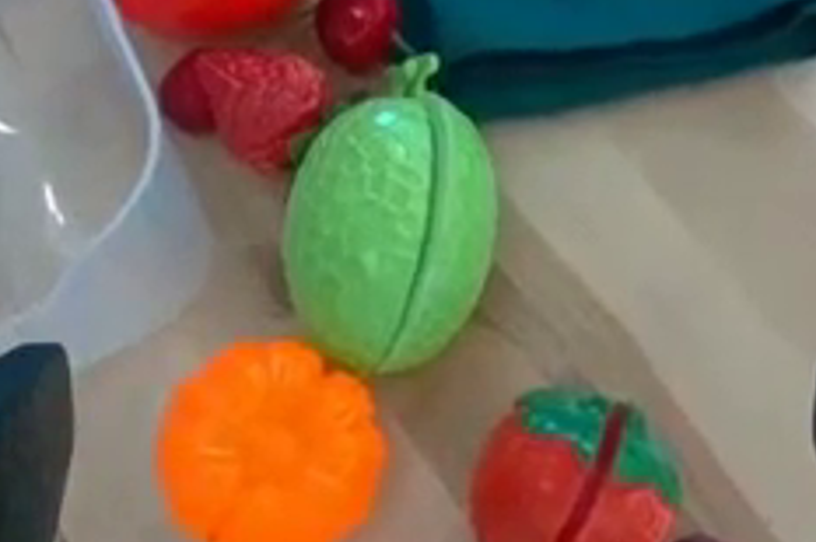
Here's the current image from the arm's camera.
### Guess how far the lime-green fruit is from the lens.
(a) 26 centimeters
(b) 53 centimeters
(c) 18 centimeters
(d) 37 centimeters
(a) 26 centimeters

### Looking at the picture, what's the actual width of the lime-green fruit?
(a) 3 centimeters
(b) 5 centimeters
(b) 5 centimeters

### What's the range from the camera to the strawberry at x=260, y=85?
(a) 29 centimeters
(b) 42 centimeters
(a) 29 centimeters

